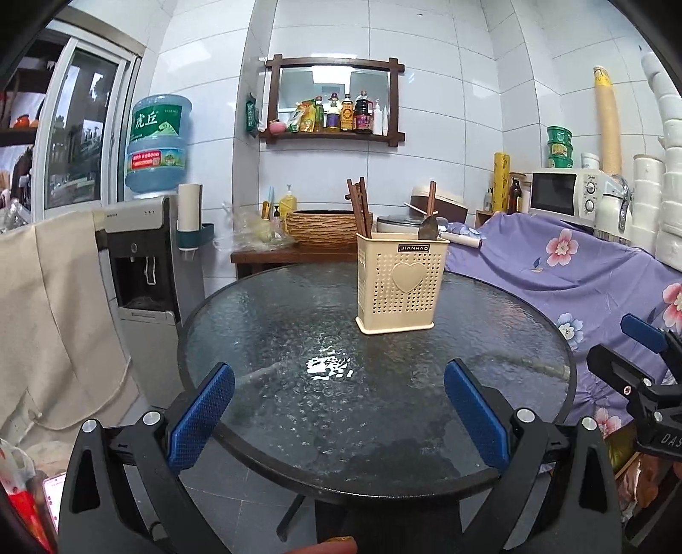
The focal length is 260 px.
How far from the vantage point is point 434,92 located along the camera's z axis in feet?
3.824

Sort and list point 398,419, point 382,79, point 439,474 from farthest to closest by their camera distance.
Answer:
1. point 382,79
2. point 398,419
3. point 439,474

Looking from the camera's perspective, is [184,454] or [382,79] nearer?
[184,454]

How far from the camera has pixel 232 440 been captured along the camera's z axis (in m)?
0.210

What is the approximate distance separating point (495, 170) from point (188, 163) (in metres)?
1.574

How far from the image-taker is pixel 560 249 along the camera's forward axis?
74.2 cm

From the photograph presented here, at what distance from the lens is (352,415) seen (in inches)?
10.21

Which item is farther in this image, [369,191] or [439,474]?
[369,191]

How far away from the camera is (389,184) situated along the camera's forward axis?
4.457 feet

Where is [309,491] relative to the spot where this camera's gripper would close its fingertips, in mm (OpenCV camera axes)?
(-27, 142, 43)

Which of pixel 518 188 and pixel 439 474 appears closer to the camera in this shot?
pixel 439 474

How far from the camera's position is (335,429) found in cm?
23.9

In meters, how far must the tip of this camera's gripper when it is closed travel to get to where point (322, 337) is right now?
0.292

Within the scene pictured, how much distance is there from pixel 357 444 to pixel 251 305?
1.256 feet

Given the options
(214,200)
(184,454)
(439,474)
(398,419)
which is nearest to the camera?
(184,454)

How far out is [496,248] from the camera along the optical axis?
37.12 inches

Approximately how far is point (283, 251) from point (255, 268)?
5.49 inches

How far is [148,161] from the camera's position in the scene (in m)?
0.663

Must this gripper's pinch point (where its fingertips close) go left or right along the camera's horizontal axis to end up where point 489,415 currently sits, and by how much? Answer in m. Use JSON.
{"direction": "right", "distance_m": 0.050}

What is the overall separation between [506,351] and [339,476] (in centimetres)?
34.0

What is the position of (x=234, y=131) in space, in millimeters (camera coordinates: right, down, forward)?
(-433, -632, 872)

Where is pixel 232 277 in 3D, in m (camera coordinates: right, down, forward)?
(-0.472, -0.039, 1.074)

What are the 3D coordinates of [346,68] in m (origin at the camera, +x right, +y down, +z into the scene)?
(0.035, -1.246, 1.116)

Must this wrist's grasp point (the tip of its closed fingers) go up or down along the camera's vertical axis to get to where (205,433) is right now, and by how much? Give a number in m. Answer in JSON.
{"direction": "down", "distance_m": 0.021}

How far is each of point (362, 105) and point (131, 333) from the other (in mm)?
1515

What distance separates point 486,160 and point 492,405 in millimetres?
1718

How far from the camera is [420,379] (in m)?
0.317
